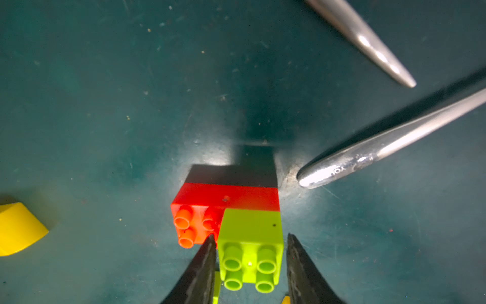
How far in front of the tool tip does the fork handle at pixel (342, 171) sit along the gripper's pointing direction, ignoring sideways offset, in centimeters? 2 cm.
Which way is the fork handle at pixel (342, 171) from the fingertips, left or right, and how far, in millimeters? Right by 55 mm.
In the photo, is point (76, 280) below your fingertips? Yes.
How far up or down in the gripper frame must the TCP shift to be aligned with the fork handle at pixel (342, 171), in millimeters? Up by 33 mm.
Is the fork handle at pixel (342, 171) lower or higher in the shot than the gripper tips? Higher.
